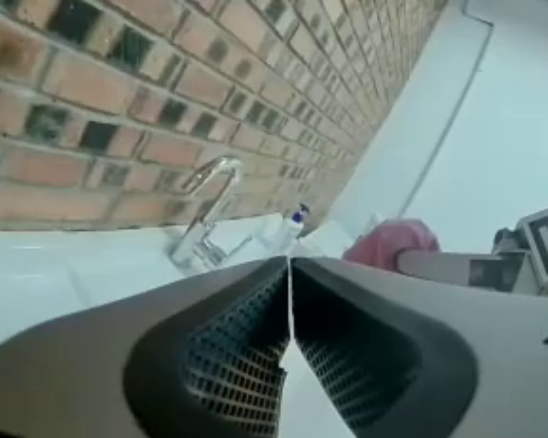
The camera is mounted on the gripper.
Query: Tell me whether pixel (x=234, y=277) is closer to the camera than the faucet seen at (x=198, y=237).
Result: Yes.
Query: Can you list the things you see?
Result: Gripper fingers, brick wall, chrome faucet, bottle with a blue top, pink object, white surfaces.
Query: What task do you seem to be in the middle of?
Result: It isn't clear, but my empty gripper is over a white surface near a tap, so it may be a task at a sink.
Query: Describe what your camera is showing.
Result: A tilted view past two dark, textured gripper fingers shows a chrome tap and a bottle with a blue top by a brick wall, with a pink object off to the right.
